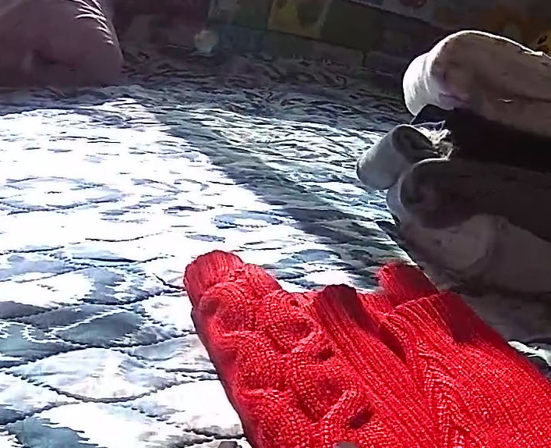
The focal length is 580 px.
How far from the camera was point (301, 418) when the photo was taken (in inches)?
9.08

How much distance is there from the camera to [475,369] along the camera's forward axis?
285mm

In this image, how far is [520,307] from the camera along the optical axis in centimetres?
45.7

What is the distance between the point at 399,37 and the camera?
5.958 ft

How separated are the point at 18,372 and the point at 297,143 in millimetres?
719

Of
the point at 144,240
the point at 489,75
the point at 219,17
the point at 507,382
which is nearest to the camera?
the point at 507,382

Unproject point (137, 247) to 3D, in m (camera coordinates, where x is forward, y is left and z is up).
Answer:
(0.416, 0.100, -0.016)

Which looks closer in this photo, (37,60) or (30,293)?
(30,293)

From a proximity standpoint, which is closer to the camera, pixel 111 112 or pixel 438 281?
pixel 438 281

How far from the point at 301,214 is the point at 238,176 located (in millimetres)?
140

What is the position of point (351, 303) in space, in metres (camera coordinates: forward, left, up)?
(0.350, -0.047, -0.048)

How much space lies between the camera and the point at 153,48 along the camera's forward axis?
1.66m

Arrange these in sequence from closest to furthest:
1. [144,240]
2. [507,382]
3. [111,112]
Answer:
1. [507,382]
2. [144,240]
3. [111,112]

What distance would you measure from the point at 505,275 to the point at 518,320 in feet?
0.14

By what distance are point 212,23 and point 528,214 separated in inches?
55.24

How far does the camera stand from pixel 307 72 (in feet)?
5.78

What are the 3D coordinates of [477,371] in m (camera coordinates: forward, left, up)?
(0.283, -0.105, -0.074)

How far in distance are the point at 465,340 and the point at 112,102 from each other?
2.801ft

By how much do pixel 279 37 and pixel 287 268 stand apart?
1464 millimetres

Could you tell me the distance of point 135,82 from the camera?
1.30m

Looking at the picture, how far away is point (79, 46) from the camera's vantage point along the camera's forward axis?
1.12 meters

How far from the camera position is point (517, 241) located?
462 mm

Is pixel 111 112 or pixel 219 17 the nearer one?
pixel 111 112
